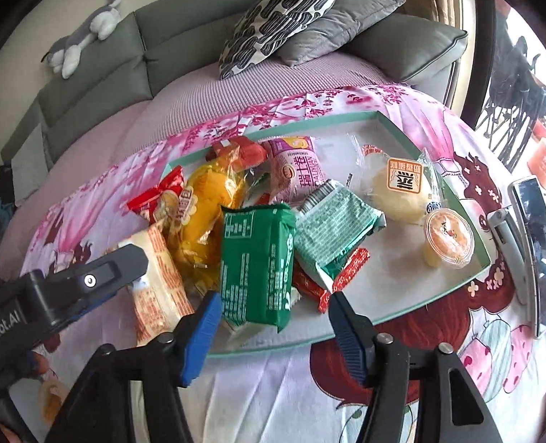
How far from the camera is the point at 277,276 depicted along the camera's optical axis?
0.122 metres

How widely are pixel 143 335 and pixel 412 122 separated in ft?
1.340

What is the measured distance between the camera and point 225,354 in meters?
0.141

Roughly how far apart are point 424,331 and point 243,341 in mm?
141

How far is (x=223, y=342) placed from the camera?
154 mm

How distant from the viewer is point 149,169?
0.322 metres

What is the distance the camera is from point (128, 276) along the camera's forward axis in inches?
4.16

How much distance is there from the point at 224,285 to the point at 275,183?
110mm

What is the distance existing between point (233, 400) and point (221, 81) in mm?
594

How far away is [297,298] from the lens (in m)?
0.159

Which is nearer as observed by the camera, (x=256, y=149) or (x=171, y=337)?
(x=171, y=337)

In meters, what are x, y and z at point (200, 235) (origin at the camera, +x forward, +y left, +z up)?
(0.153, 0.053, -0.010)

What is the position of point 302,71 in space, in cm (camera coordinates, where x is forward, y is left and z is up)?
(41.4, -6.6, 34.0)

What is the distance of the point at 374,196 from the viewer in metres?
0.160

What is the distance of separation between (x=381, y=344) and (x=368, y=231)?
0.092 m

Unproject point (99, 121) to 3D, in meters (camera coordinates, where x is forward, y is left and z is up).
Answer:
(0.735, 0.827, 0.500)

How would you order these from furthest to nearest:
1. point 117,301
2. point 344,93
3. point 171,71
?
point 171,71 > point 344,93 > point 117,301

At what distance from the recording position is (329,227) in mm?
146

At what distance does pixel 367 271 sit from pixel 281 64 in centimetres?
51.5

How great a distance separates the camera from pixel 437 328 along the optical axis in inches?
4.82

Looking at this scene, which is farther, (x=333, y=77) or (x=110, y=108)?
(x=110, y=108)

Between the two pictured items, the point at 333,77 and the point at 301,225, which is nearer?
the point at 301,225

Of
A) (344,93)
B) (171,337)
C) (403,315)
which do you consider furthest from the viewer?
(344,93)
